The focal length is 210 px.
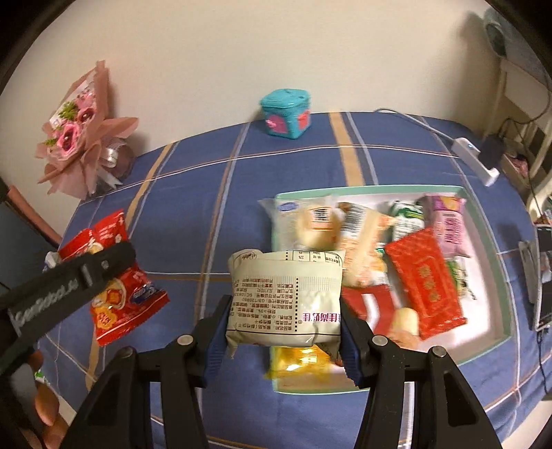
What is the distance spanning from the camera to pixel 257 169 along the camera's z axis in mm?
341

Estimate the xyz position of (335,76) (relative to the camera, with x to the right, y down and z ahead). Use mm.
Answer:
(120, -358, 341)

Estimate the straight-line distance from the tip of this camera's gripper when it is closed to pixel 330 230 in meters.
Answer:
0.111

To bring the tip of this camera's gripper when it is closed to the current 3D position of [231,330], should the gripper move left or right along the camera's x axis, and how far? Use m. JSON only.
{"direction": "left", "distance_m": 0.024}

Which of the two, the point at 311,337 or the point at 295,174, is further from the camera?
the point at 295,174

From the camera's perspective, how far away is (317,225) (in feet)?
0.688

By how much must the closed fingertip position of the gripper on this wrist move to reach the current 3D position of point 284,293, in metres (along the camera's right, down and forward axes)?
(0.001, -0.013, -0.031)

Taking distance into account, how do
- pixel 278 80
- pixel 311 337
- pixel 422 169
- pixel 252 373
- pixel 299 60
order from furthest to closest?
pixel 278 80 → pixel 299 60 → pixel 422 169 → pixel 252 373 → pixel 311 337

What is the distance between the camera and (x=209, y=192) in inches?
13.20

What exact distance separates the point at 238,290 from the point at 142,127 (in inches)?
23.28

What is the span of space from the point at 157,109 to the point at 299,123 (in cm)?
36.8

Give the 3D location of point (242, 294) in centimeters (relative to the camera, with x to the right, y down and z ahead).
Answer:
(-1.8, 2.5, 10.1)

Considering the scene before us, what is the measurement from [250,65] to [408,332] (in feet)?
1.705

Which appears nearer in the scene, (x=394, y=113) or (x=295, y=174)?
(x=295, y=174)

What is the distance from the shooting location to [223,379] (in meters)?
0.190

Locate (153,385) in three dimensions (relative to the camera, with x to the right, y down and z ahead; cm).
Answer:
(-16.3, 18.3, 18.9)

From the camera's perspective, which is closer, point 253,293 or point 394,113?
point 253,293

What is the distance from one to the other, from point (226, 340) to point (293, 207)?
16.0 centimetres

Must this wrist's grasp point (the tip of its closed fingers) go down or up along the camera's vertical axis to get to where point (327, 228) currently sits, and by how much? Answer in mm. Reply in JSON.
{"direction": "up", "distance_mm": 51}

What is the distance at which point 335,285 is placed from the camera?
0.327ft

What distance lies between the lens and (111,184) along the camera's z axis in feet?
1.317

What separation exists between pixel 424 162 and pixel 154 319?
49.9cm

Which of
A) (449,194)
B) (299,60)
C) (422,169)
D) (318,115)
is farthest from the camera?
(318,115)

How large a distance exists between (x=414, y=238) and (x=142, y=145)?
2.218 feet

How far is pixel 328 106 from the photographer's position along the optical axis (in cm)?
40.6

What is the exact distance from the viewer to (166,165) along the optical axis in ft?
1.382

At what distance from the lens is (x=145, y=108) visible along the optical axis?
1.262ft
